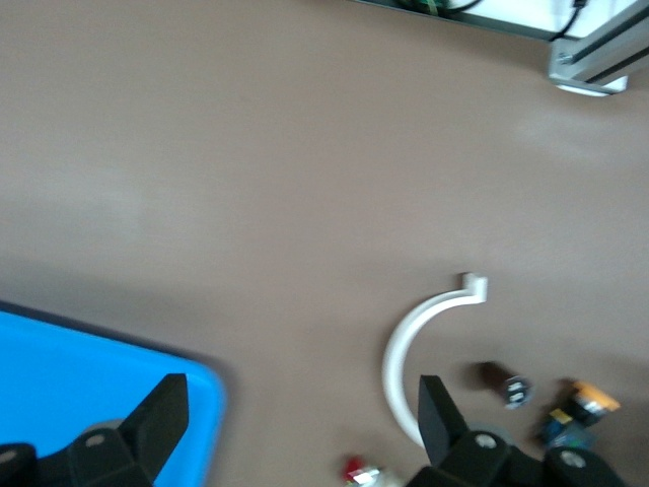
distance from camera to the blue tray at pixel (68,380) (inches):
14.7
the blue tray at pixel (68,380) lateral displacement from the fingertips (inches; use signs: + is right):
-9.4
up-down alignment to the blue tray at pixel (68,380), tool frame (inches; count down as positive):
3.3
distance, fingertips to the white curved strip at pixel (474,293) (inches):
10.4
